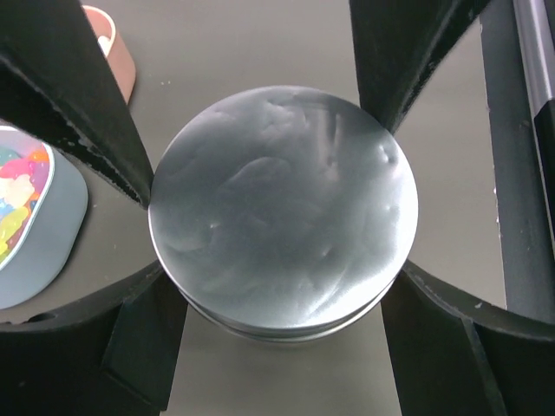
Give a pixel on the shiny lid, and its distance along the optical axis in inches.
(282, 208), 3.9 inches
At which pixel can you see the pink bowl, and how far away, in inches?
(118, 57), 9.3 inches
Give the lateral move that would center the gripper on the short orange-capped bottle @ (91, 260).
I can't see the short orange-capped bottle here.
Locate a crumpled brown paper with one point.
I'd need a view that shows the crumpled brown paper, and this one doesn't.
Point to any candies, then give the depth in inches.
(13, 203), 8.2 inches
